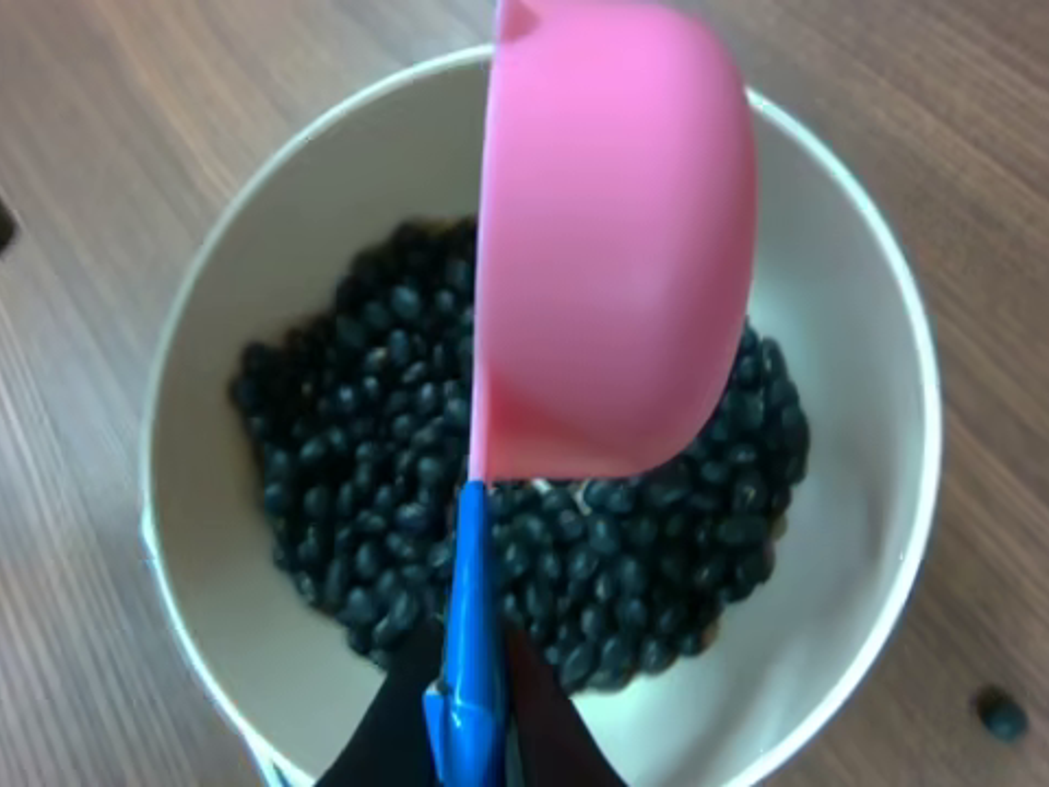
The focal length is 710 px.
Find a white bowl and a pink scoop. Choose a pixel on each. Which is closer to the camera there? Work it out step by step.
White bowl: at (267, 276), depth ≈ 19.9 cm
Pink scoop: at (617, 217), depth ≈ 9.2 cm
Comparison: 9.2 < 19.9
Closer to the camera: pink scoop
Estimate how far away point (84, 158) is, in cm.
35.1
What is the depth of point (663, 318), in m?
0.095
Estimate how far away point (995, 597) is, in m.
0.196
